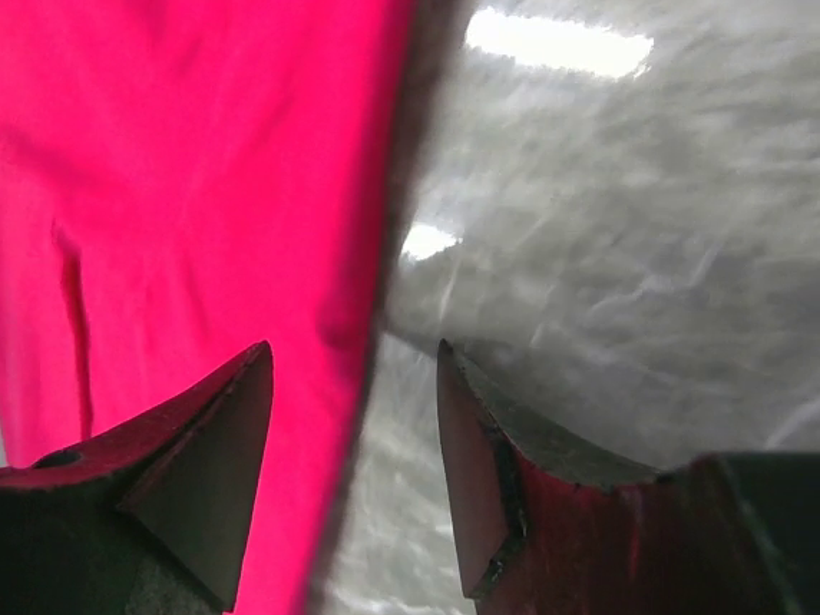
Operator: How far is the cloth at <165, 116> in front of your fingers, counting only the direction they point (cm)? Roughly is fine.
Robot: 7 centimeters.
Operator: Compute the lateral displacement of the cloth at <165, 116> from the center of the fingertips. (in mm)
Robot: Left by 59 millimeters.
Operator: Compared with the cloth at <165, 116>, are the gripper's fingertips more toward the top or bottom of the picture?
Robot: Bottom.
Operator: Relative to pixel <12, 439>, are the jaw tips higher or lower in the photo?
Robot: Higher.
